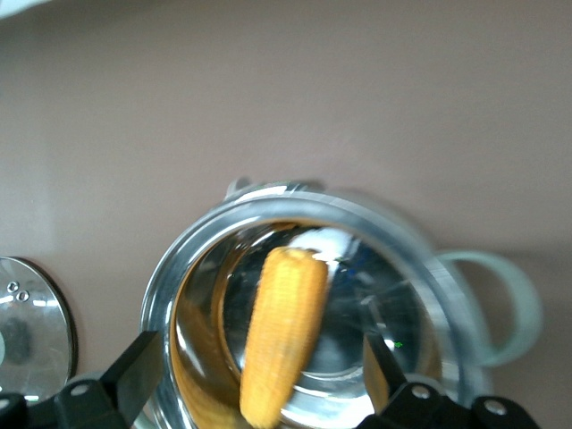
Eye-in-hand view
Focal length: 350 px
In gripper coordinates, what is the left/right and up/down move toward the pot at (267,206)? 0.1 inches left and 2.2 inches up
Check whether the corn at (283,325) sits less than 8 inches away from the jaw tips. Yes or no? Yes
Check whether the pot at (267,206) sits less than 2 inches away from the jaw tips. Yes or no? No
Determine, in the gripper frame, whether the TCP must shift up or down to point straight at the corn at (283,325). Down
